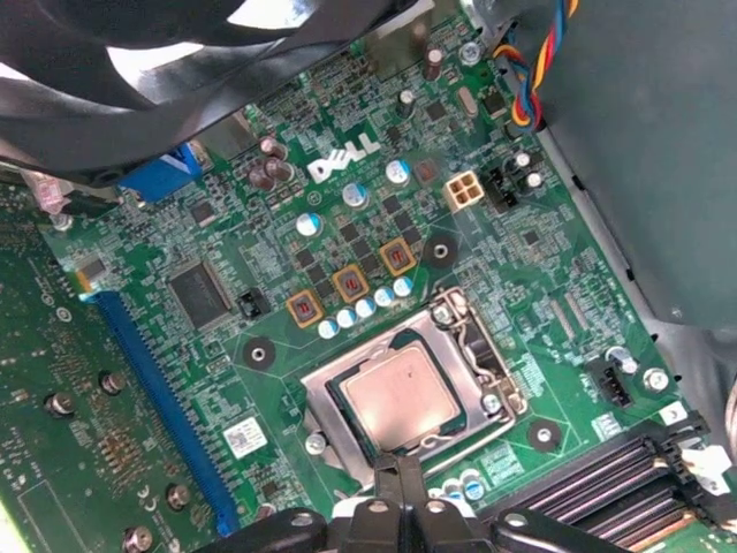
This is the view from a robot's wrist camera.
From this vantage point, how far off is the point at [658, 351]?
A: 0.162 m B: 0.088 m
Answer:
A
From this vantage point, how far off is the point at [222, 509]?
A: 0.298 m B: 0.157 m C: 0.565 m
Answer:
B
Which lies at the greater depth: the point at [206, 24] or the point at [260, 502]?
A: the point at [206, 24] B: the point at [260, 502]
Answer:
B
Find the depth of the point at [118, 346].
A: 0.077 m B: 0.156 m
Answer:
B
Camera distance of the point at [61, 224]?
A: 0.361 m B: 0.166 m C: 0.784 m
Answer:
B
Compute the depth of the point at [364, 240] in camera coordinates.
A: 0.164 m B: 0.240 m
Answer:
A
